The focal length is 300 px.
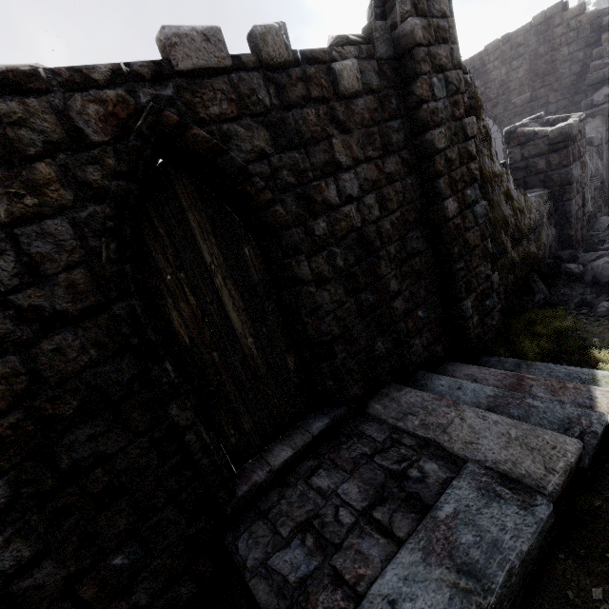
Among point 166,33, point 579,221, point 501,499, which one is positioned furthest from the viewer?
point 579,221

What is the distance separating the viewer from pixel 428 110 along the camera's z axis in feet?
14.9

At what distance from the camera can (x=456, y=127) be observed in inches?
196

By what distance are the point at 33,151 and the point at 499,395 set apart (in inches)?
223

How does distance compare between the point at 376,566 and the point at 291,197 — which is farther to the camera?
the point at 291,197

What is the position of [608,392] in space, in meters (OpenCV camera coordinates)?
(3.93, 1.14, 3.94)

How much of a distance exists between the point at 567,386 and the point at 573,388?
0.07 meters

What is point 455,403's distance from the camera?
13.3ft

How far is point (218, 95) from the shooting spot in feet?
9.98

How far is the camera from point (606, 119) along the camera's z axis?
10.7 m

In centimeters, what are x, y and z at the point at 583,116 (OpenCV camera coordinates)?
(731, -492, 797)

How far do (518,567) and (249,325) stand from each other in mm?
3315

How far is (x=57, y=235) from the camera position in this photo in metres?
2.44

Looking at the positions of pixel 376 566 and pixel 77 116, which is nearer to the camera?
pixel 77 116

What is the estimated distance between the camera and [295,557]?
3061mm

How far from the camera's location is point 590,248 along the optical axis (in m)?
8.02

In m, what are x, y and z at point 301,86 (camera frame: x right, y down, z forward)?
(-0.04, -2.58, 3.60)

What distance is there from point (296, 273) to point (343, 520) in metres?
2.80

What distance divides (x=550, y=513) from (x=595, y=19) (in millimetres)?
19499

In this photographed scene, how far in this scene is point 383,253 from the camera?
15.4 feet

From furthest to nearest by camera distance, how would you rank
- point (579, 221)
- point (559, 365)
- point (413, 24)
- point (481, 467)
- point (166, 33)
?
1. point (579, 221)
2. point (559, 365)
3. point (413, 24)
4. point (481, 467)
5. point (166, 33)

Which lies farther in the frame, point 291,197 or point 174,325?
point 291,197

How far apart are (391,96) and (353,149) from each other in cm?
120
